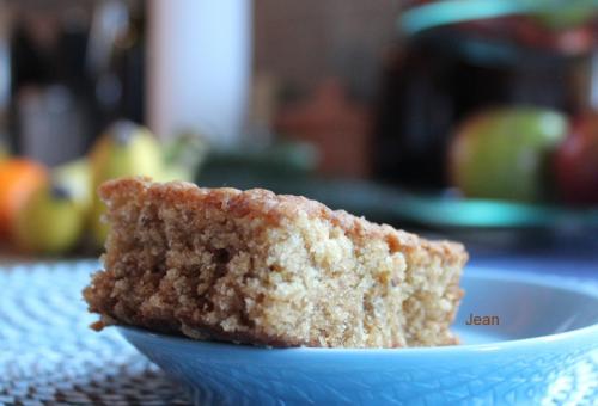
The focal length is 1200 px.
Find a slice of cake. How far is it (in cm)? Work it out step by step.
Location: (270, 271)
Edge pixels: (109, 250), (461, 296)
Size in the image = sqrt((461 - 109)^2 + (296 - 250)^2) = 355 px
Physical size ≈ 8.5 cm
Depth = focal length * physical size / size in the image = 1200 * 8.5 / 355 = 28.7 cm
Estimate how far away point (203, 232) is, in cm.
28.4
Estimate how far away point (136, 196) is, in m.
0.30
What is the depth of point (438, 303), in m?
0.32
